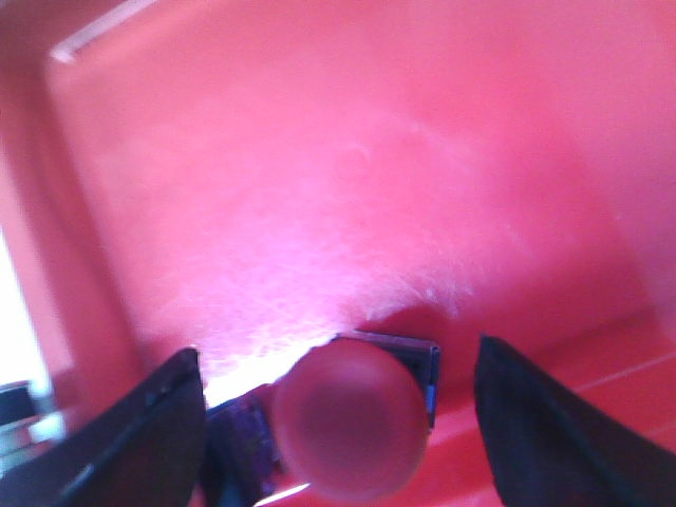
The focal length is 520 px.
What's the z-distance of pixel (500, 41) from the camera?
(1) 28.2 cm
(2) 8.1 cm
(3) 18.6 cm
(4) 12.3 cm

3

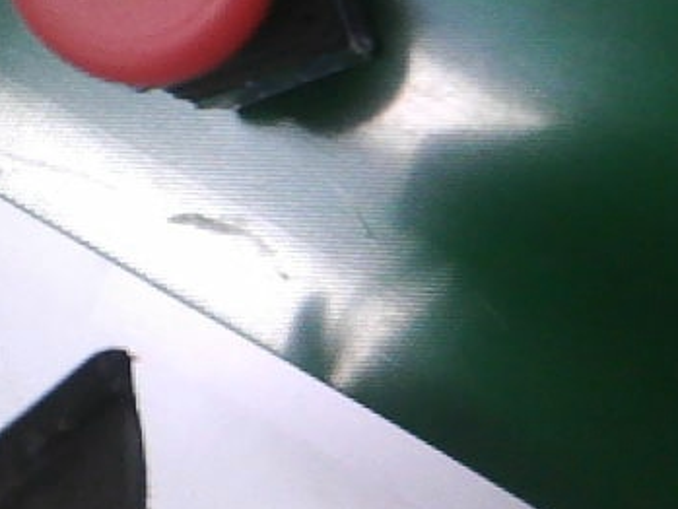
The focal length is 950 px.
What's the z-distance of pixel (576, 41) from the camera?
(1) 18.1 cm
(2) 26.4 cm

1

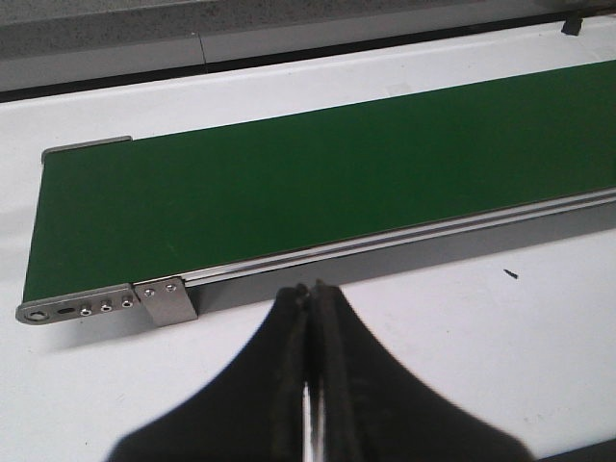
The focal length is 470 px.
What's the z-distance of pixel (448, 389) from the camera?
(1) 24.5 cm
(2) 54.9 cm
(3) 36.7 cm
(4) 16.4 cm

3

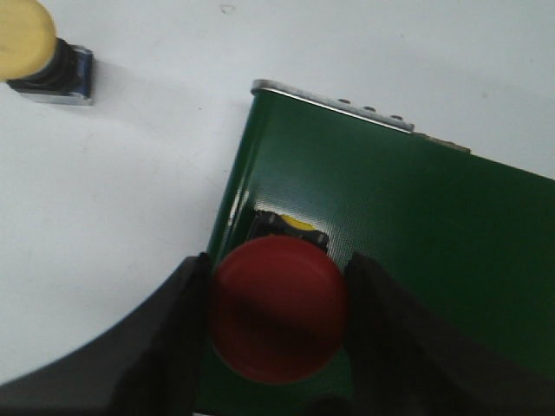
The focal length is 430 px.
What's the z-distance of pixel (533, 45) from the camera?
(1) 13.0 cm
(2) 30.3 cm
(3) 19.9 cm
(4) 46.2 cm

2

